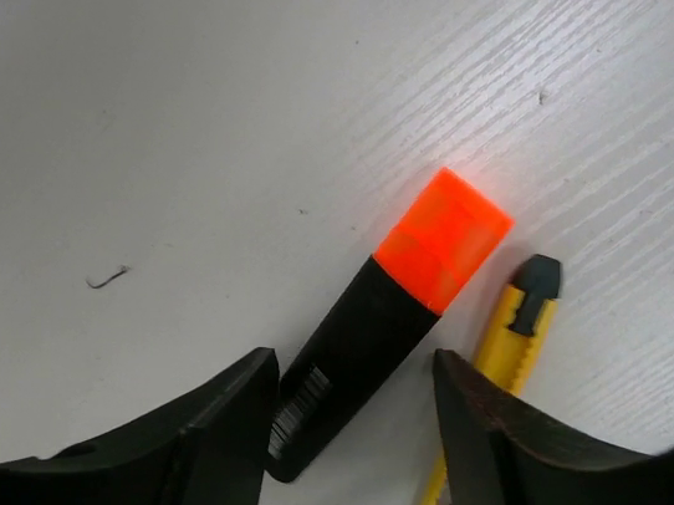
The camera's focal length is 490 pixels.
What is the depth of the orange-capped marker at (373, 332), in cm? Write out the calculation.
Real size: about 2.5 cm
Opposite edges: (336, 302), (404, 357)
Size in the image = sqrt((404 - 336)^2 + (357 - 302)^2) = 87 px
Distance from the camera = focal length * real size / size in the image = 490 * 2.5 / 87 = 14.1 cm
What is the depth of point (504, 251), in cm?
14.5
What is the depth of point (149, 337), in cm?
16.6
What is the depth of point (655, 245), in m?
0.139
